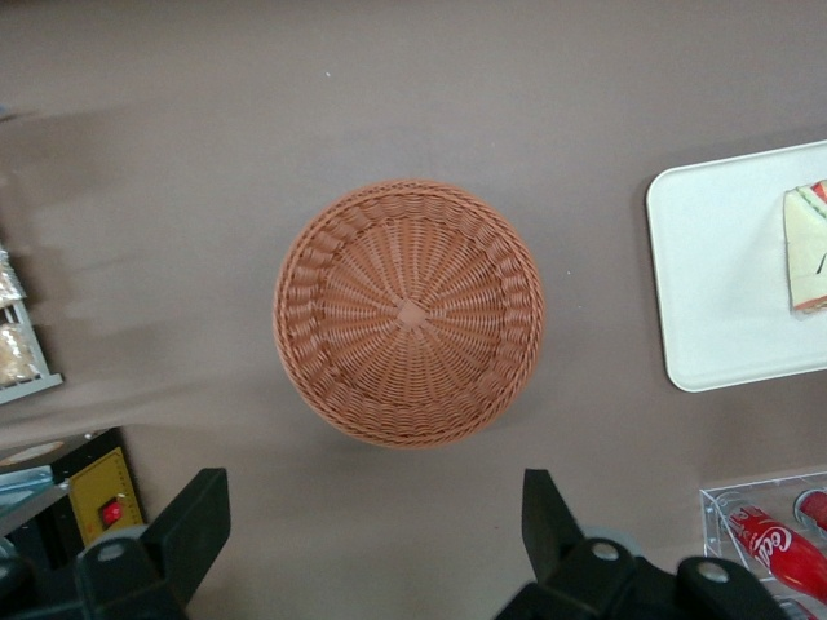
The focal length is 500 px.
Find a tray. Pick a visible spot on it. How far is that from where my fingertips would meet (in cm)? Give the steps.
Where the fingertips would meet: at (379, 477), depth ≈ 16.3 cm
Tray: at (717, 271), depth ≈ 58.5 cm
Ahead = object depth - fingertip depth = 58.5 - 16.3 = 42.2 cm
Right of the fingertips ≈ 36.6 cm
Down from the fingertips ≈ -10.5 cm
Total distance = sqrt(ahead^2 + right^2 + down^2) = sqrt(42.2^2 + 36.6^2 + (-10.5)^2) = 56.8 cm
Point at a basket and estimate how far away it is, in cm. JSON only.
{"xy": [408, 313], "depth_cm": 58.6}
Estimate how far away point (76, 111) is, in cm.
56.6
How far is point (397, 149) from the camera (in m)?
0.570
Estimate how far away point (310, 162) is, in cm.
57.2
